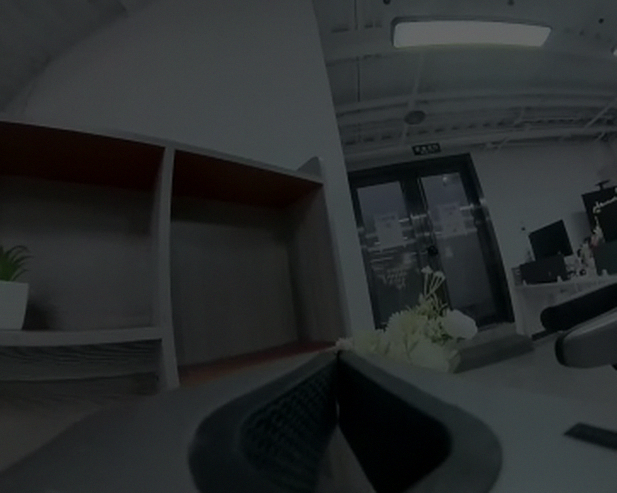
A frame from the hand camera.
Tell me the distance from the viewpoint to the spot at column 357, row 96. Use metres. Approximately 2.1 m
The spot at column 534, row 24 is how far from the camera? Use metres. Approximately 0.9 m
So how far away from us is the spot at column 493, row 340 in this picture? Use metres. Approximately 2.5 m
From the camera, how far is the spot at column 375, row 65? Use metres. Approximately 1.8 m
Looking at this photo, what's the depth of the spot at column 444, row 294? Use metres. Approximately 2.8 m
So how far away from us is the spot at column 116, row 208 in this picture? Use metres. Approximately 0.3 m
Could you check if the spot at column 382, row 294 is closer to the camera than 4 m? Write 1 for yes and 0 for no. 1
